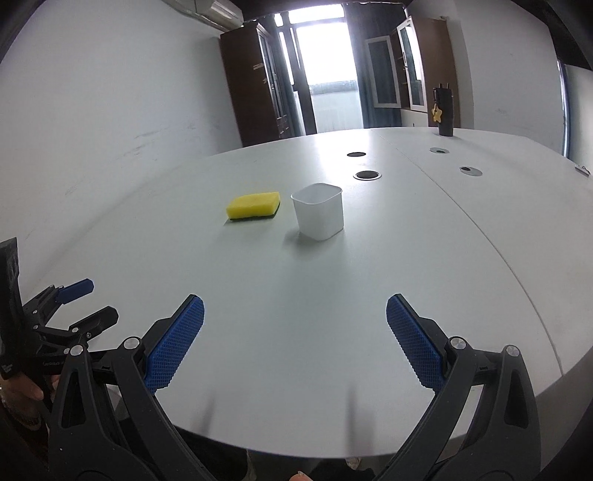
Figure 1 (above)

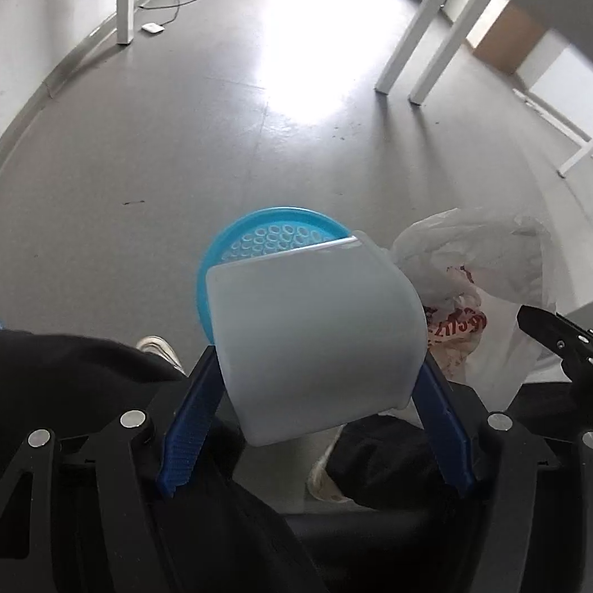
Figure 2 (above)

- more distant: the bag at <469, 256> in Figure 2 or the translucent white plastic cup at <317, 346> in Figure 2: bag
